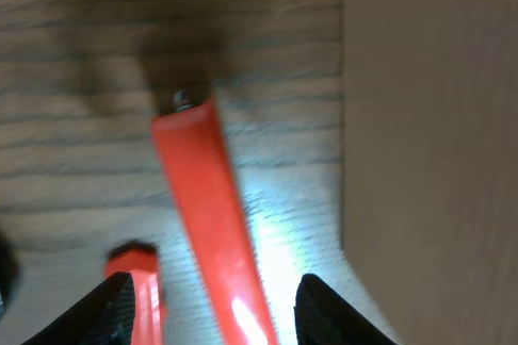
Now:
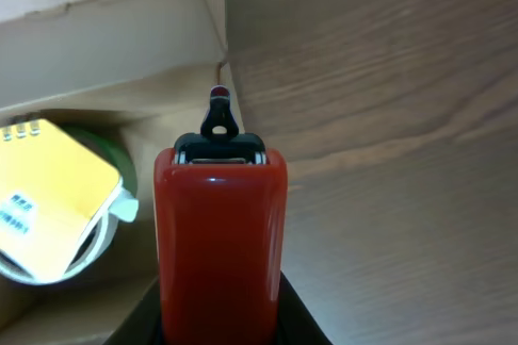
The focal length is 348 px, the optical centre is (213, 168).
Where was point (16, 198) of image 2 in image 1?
out of view
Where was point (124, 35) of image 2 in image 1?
out of view
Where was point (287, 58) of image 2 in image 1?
out of view
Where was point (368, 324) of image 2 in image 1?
out of view
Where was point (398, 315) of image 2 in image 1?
out of view
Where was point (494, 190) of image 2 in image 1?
out of view
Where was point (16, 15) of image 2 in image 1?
out of view
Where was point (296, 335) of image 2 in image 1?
on the gripper
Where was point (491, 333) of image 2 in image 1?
out of view
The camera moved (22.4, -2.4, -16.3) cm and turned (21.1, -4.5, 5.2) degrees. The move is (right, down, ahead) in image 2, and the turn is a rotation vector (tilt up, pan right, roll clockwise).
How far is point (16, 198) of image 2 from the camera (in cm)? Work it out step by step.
Same point in image 1: out of view, so can't triangulate
Depth ~ 19.7 cm
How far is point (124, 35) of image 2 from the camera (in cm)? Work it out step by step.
Same point in image 1: out of view, so can't triangulate
Depth ~ 23.1 cm
